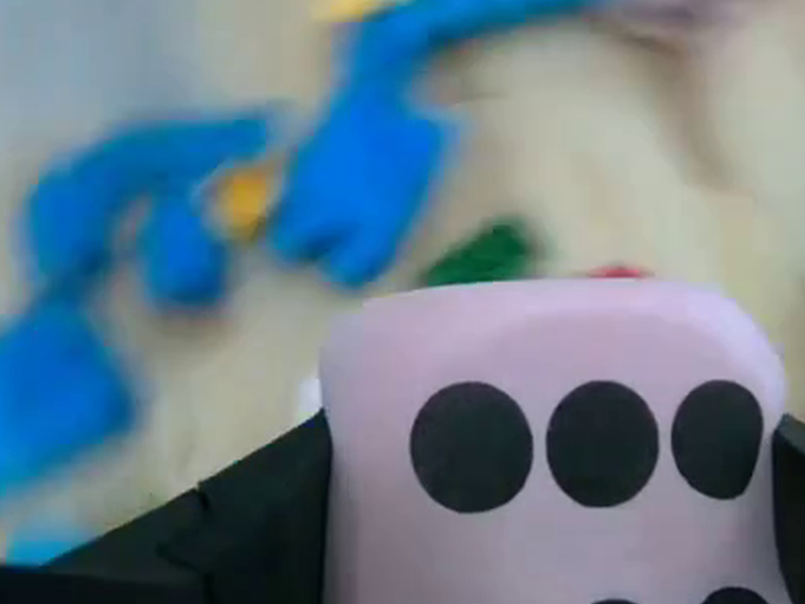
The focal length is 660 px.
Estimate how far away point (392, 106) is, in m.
0.351
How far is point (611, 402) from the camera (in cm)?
9.1
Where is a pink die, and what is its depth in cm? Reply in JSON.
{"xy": [554, 410], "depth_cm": 9.0}
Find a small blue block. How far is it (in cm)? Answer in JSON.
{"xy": [183, 250], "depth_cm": 32.0}
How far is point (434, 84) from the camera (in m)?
0.393
